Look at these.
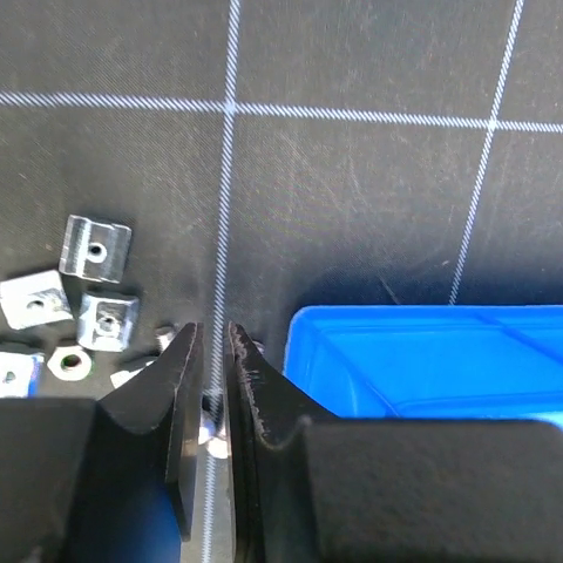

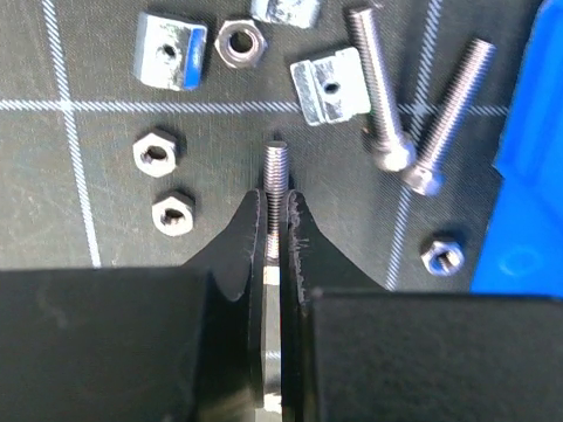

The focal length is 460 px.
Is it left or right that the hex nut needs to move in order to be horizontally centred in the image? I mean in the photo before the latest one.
right
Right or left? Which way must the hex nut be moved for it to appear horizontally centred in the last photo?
right
